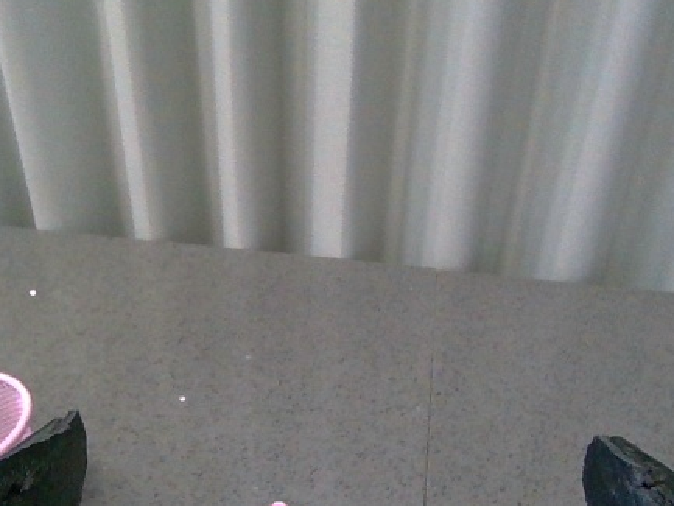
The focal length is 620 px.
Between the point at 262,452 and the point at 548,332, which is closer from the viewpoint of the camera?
the point at 262,452

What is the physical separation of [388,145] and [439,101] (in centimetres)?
6.9

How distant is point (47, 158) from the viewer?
0.717 metres

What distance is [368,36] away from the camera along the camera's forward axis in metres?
0.615

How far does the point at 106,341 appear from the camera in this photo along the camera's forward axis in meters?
0.541

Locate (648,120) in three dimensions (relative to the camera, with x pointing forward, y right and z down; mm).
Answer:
(620, 292, -124)

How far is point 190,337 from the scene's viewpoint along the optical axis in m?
0.551

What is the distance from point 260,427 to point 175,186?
37.5 centimetres

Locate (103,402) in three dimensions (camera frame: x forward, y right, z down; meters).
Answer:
(0.465, -0.183, 0.117)

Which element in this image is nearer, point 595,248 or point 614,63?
point 614,63

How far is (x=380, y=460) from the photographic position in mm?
424

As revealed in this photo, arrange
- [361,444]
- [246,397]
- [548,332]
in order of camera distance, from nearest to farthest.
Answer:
[361,444] < [246,397] < [548,332]

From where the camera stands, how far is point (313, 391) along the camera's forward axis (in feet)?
1.604

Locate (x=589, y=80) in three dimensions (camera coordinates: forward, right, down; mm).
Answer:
(609, 232, -159)

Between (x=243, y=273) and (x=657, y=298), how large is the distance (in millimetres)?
431

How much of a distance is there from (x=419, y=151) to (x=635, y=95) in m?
0.203

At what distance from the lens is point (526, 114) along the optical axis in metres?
0.644

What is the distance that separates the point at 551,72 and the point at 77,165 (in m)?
0.533

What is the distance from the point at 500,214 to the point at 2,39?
0.559 metres

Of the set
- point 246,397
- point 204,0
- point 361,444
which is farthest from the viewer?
point 204,0

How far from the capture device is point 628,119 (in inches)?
24.04

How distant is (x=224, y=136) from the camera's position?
26.49 inches

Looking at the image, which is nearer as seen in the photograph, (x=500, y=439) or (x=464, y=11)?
(x=500, y=439)
